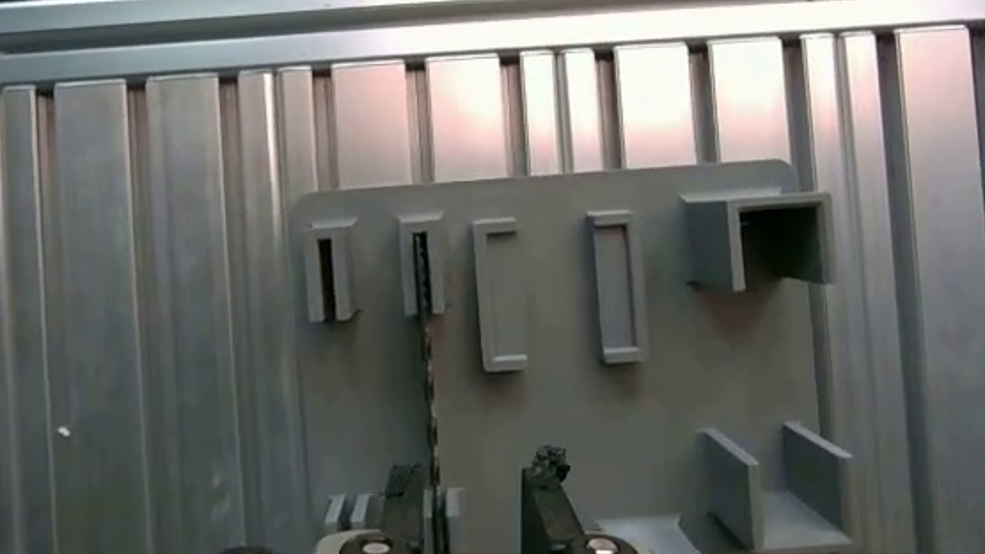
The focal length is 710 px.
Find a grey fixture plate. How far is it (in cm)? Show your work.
Position in the image: (607, 359)
Opposite edges: (305, 405), (814, 369)
Size in pixels = √((814 - 305)² + (405 - 369)²) = 510 px
Real size ≈ 20.8 cm
Distance from the camera = focal length · real size / size in pixels = 710 · 20.8 / 510 = 29.0 cm
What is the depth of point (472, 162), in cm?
29.3
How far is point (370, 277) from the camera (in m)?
0.286
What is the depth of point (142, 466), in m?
0.291
